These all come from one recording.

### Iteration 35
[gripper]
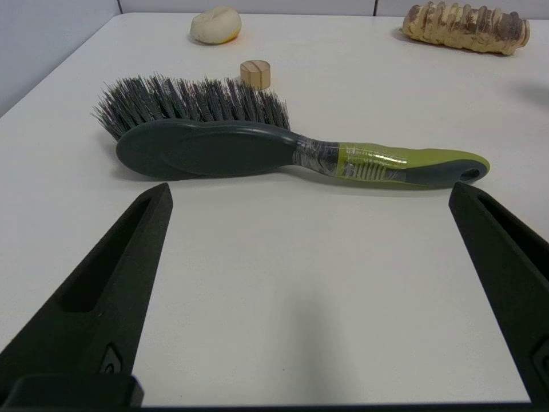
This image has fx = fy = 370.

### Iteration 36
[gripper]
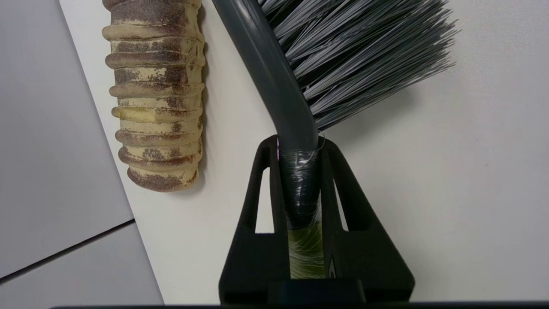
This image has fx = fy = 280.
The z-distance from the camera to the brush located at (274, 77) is 10 centimeters.
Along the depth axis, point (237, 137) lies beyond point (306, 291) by 15 centimeters.
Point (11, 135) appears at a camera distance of 22 centimeters.
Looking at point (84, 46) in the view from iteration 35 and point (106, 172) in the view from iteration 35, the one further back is point (84, 46) in the view from iteration 35.
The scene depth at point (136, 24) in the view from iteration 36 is 17 centimeters.
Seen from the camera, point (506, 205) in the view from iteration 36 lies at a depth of 14 centimeters.
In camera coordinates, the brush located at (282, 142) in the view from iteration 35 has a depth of 27 centimeters.
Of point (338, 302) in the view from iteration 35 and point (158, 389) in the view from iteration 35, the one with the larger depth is point (338, 302) in the view from iteration 35.
